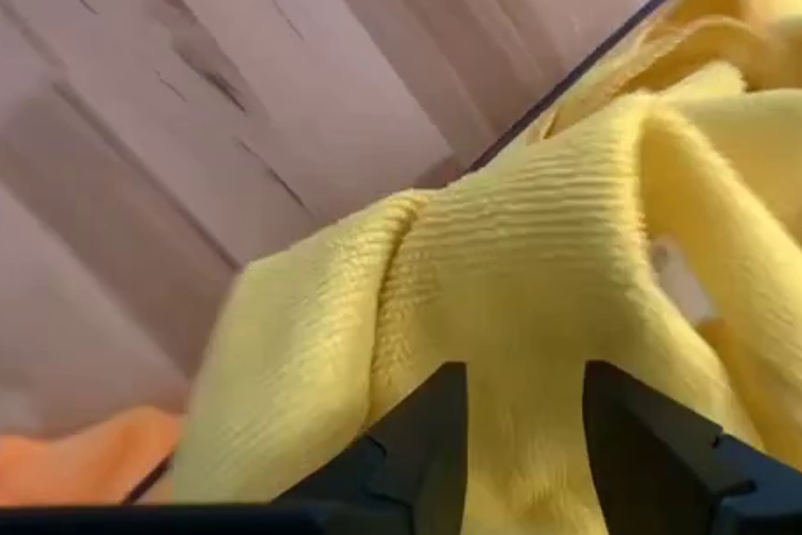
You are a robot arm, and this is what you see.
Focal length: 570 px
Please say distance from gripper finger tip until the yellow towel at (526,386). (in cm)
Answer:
0.4
